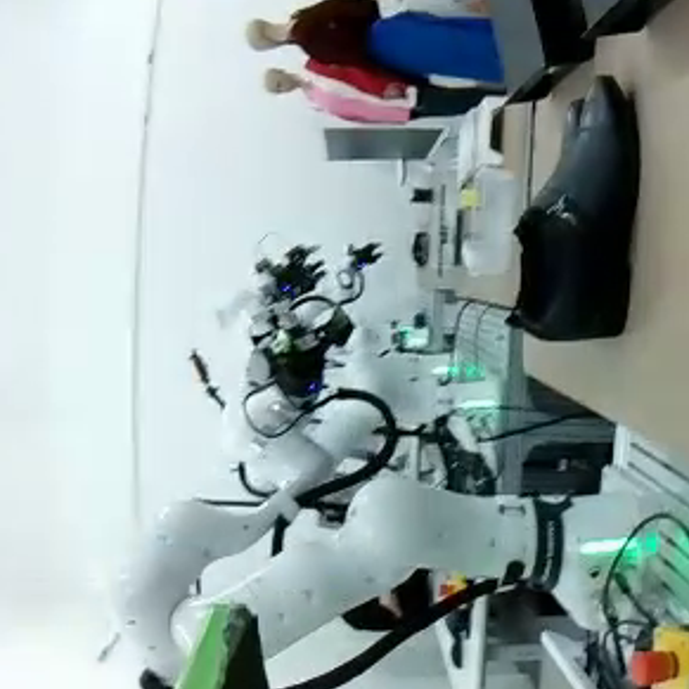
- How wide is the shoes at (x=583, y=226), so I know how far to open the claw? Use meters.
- 0.103 meters
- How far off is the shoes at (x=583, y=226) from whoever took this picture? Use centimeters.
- 80.5 centimeters
